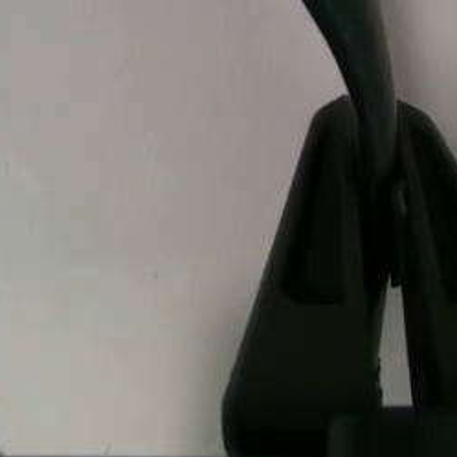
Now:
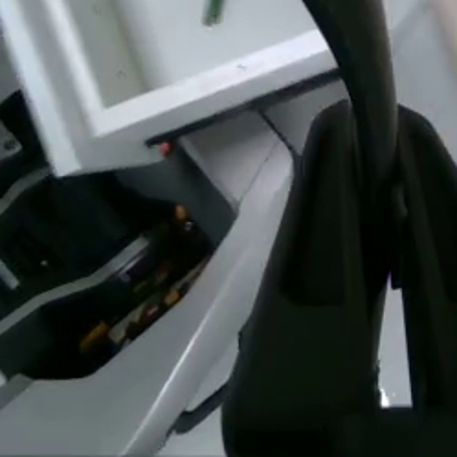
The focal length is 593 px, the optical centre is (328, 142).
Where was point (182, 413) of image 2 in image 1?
out of view
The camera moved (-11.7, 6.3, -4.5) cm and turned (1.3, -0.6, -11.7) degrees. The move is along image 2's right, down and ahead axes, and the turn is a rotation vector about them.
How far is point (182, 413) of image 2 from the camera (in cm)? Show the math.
Same point in image 1: out of view, so can't triangulate
Depth ≈ 77.0 cm
